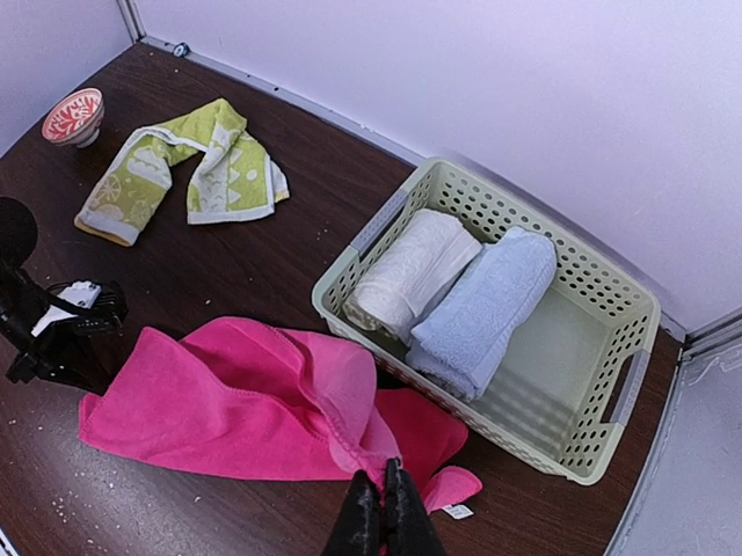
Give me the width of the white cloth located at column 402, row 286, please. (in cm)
Probably around 7 centimeters.
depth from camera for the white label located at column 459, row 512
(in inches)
It's 13 inches away.
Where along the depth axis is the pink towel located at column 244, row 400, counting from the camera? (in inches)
I'd estimate 13 inches.
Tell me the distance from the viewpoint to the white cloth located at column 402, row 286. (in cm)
I'd say 35 centimeters.
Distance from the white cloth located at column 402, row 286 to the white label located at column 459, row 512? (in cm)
22 centimeters
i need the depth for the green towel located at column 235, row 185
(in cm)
Roughly 46 centimeters.
